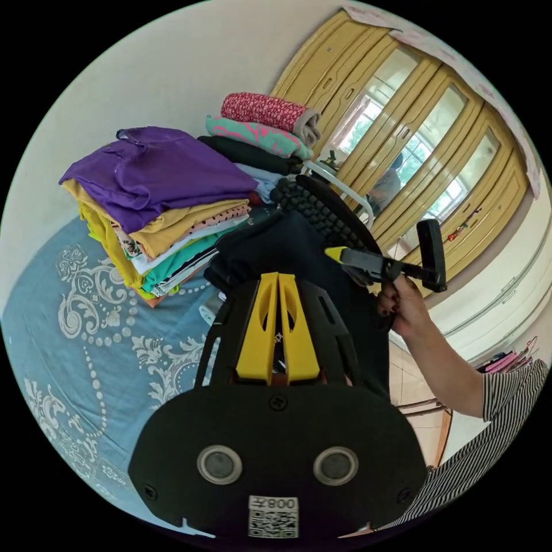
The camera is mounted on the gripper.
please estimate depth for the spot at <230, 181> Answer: 30.2 centimetres.
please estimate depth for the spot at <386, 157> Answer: 72.6 centimetres.
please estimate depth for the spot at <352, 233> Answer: 48.3 centimetres.
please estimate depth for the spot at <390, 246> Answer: 112.2 centimetres.
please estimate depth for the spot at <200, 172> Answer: 25.2 centimetres.
